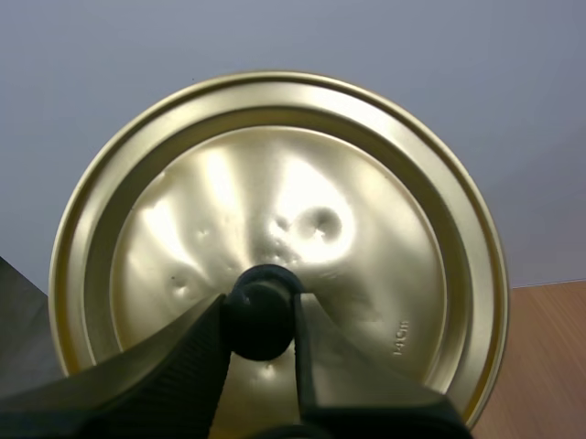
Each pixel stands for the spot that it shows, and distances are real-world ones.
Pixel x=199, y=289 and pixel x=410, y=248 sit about 8.9 centimetres from each other.
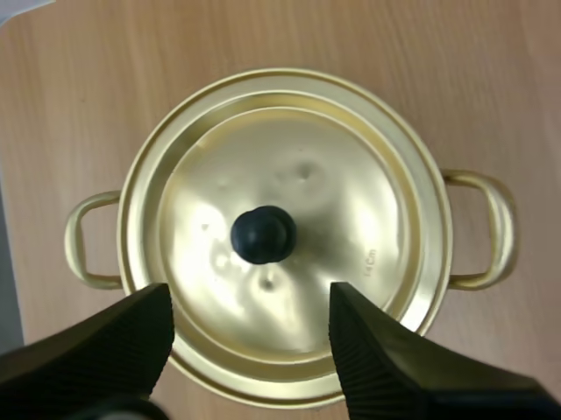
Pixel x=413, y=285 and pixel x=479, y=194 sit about 10.2 centimetres from each other.
